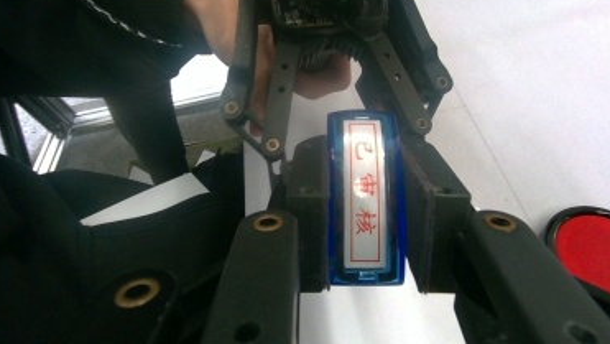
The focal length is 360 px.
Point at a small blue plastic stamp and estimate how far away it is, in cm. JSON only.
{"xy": [367, 188], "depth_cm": 8.4}
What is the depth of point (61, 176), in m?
0.33
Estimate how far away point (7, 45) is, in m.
0.25
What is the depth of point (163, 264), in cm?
26.8
